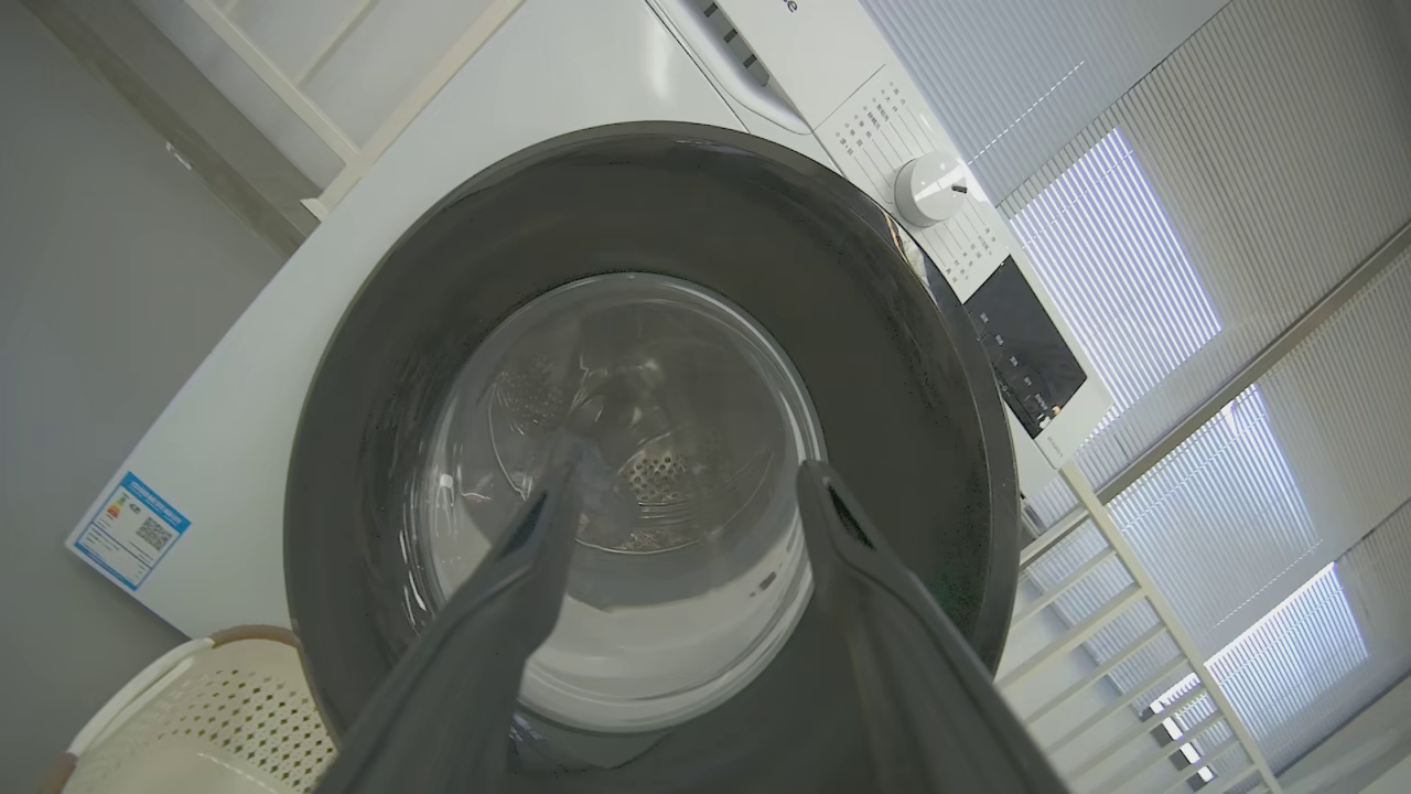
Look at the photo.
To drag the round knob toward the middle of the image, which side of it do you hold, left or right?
left

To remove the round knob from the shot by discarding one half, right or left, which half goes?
right

